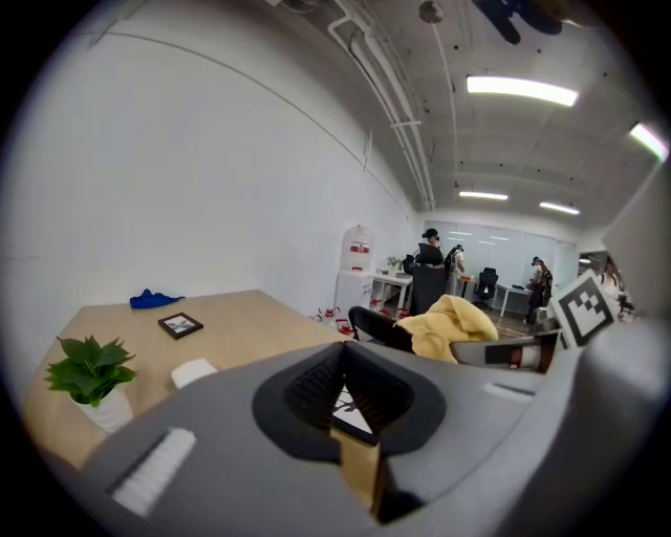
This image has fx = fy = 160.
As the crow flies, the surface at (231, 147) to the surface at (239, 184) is 0.7 ft.
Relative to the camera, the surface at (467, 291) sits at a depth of 11.8 ft.
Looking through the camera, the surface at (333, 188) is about 4.6 ft away.
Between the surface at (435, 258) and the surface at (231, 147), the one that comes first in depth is the surface at (231, 147).
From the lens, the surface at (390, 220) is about 8.9 ft away.
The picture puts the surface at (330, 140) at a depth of 4.1 ft.
